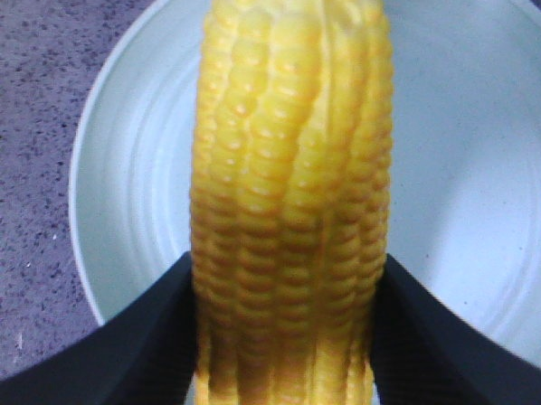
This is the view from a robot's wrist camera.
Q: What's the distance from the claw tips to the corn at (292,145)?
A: 51 mm
